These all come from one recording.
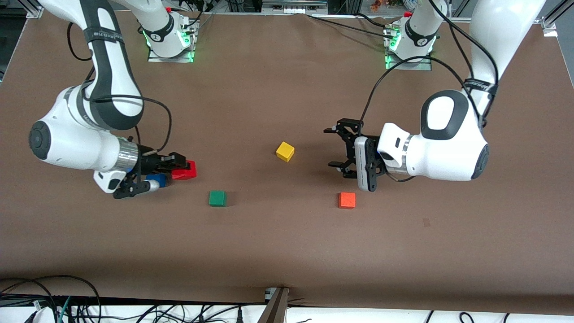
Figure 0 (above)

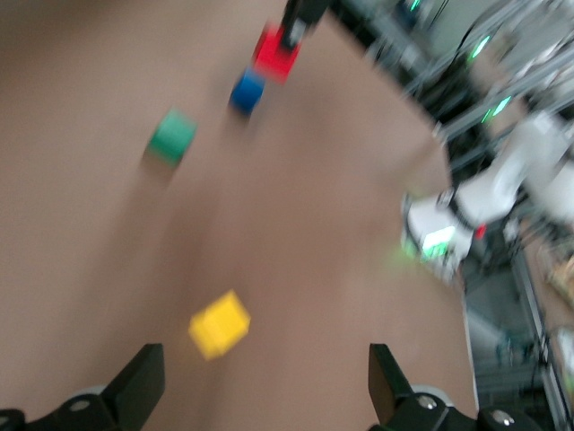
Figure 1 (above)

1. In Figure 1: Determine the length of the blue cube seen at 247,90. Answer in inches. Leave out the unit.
3.2
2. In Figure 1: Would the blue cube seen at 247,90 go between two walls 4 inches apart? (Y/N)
Y
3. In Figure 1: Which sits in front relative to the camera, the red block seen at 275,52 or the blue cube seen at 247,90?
red block
